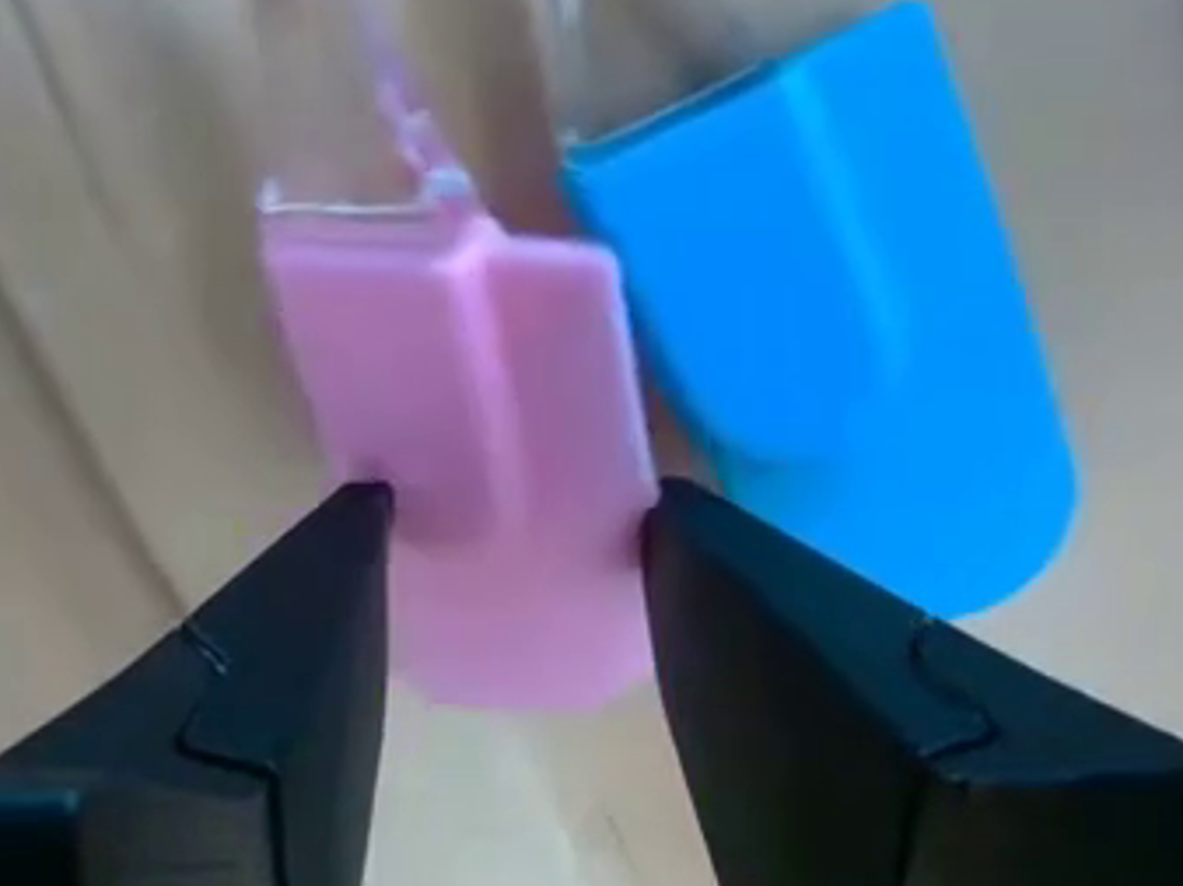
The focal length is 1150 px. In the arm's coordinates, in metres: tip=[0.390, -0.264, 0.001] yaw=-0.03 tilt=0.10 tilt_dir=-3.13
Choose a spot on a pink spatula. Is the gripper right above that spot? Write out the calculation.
Pink spatula: at (484, 428)
Where the gripper would land: (536, 539)
Error right in the image ~ -0.004 m
Error up in the image ~ 0.014 m
Image right, in the arm's axes = (cos(yaw), sin(yaw)) = (cos(-0.03), sin(-0.03)) = (1.000, -0.030)
Image up, in the arm's axes = (-sin(yaw), cos(yaw)) = (0.030, 1.000)
Move = error right * image right + error up * image up = -0.004 * (1.000, -0.030) + 0.014 * (0.030, 1.000) = (-0.004, 0.014) m
Goal = tip + move = (0.390, -0.264) + (-0.004, 0.014) = (0.386, -0.250) m
Length of the move = sqrt((-0.004)**2 + 0.014**2) = 0.015 m
Lined up (within 0.02 m)? 0.015 < 0.02, so yes
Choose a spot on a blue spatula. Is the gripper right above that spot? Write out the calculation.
Blue spatula: at (834, 302)
Where the gripper would land: (536, 539)
Error right in the image ~ 0.025 m
Error up in the image ~ 0.025 m
Image right, in the arm's axes = (cos(yaw), sin(yaw)) = (cos(-0.03), sin(-0.03)) = (1.000, -0.030)
Image up, in the arm's axes = (-sin(yaw), cos(yaw)) = (0.030, 1.000)
Move = error right * image right + error up * image up = 0.025 * (1.000, -0.030) + 0.025 * (0.030, 1.000) = (0.026, 0.024) m
Goal = tip + move = (0.390, -0.264) + (0.026, 0.024) = (0.416, -0.240) m
Length of the move = sqrt(0.026**2 + 0.024**2) = 0.035 m
Lined up (within 0.02 m)? 0.035 >= 0.02, so no
